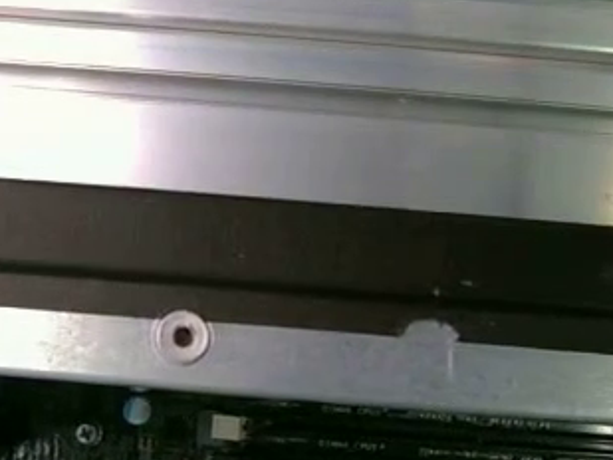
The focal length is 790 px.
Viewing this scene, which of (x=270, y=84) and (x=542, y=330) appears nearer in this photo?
(x=542, y=330)

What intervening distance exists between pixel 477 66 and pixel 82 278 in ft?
0.64

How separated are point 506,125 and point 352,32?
0.06 meters

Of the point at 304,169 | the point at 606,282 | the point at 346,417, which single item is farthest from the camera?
the point at 304,169

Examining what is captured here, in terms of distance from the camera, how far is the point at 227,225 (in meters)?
0.07

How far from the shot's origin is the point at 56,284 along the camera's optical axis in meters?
0.07

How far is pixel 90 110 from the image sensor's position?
245 mm

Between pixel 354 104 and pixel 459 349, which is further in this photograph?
pixel 354 104

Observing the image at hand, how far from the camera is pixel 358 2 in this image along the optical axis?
247 millimetres

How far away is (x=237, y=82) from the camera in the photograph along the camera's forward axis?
9.67 inches

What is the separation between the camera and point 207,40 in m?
0.25

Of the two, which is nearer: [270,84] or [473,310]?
[473,310]

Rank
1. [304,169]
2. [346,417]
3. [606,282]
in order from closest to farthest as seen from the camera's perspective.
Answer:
[606,282] → [346,417] → [304,169]

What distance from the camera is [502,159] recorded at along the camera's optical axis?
9.66 inches

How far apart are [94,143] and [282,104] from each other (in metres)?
0.06

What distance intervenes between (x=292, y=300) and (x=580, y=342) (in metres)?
0.03

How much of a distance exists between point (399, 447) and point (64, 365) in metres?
0.16

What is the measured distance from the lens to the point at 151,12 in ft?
0.81

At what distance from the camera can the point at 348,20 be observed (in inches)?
9.71

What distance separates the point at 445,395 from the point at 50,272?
39 mm

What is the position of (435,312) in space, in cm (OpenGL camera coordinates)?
(1.2, -0.8, -7.3)

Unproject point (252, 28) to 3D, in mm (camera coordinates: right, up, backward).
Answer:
(-16, 61, -246)

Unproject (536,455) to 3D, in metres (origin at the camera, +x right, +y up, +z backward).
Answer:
(0.064, -0.063, -0.216)
